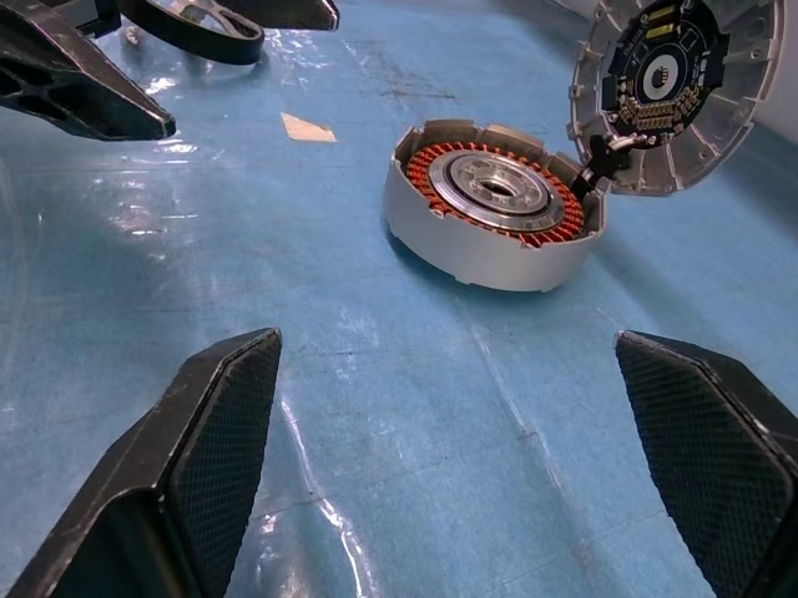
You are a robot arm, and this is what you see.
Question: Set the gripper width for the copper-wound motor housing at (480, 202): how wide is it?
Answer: 4 in

